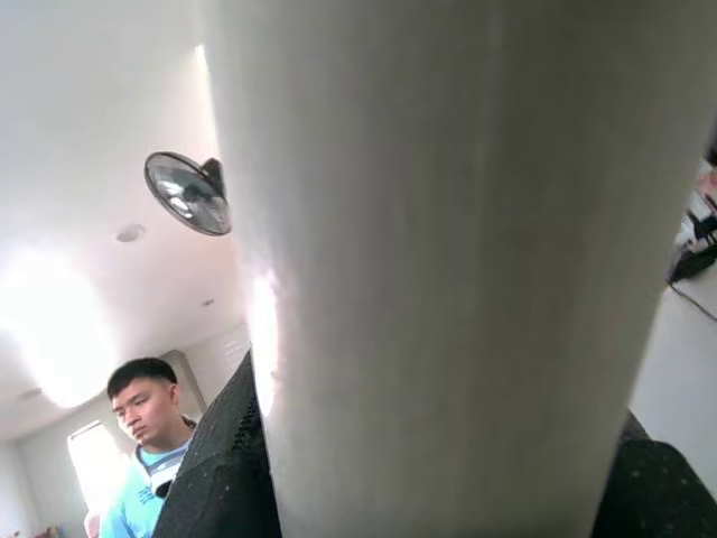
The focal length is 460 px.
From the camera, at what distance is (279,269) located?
0.052 m

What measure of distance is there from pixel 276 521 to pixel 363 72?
58 millimetres

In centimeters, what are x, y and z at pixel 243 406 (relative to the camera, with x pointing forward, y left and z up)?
(6.9, 1.8, -2.1)

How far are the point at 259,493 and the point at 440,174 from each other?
1.93 inches

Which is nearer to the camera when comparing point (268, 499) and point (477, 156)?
point (477, 156)

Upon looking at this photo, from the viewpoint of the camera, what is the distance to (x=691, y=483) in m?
0.062

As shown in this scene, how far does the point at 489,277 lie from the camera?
0.145ft

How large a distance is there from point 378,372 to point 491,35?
0.034 m

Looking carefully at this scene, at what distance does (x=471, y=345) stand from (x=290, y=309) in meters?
0.021

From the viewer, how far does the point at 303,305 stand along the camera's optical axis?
51 millimetres

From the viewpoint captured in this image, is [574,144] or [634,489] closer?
[574,144]

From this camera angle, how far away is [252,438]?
0.215 ft

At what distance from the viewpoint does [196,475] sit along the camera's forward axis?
0.061m

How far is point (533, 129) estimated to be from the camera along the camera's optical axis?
0.040m

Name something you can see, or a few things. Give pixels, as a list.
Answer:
- person (151, 448)

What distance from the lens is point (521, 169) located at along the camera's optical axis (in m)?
0.041

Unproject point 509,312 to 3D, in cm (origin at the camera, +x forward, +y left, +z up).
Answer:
(4.6, -1.5, -0.5)
